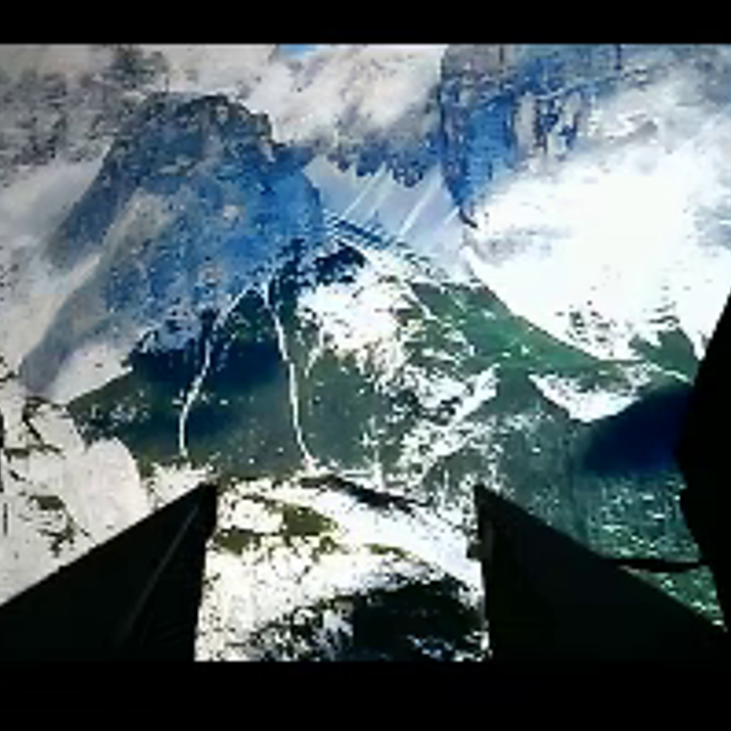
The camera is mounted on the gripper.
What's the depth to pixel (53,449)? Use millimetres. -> approximately 573 mm
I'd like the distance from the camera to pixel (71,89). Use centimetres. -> approximately 62.2 cm
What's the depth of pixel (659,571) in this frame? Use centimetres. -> approximately 46.9 cm
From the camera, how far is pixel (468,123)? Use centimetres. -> approximately 53.7 cm
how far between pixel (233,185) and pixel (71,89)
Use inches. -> approximately 6.3 in
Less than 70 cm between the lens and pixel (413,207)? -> yes
